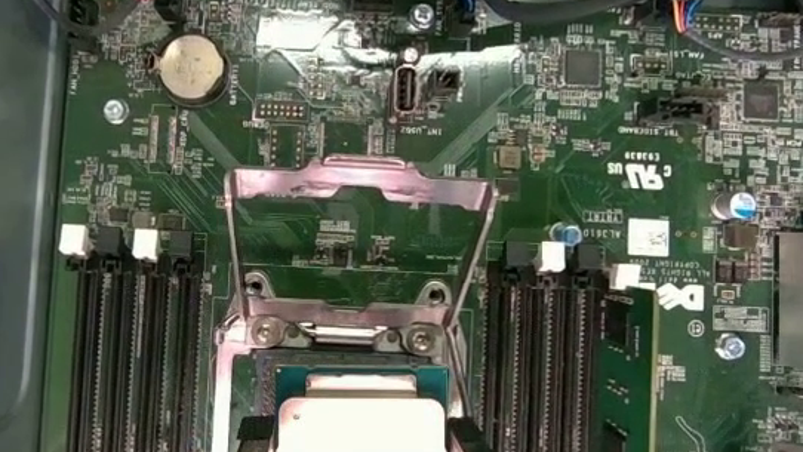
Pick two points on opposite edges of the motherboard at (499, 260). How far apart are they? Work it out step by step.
True span ≈ 21.9 cm
Edges: (60, 243), (793, 273)
Apparent span = sqrt((793 - 60)^2 + (273 - 243)^2) = 734 px
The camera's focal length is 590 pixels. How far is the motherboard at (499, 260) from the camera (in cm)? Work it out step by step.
Depth = focal length * true span / apparent span = 590 * 21.9 / 734 = 17.6 cm
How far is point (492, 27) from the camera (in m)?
0.186
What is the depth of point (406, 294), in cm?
18.1
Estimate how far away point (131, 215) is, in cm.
18.1
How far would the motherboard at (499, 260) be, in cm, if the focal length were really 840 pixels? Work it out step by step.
Depth = focal length * true span / apparent span = 840 * 21.9 / 734 = 25.1 cm
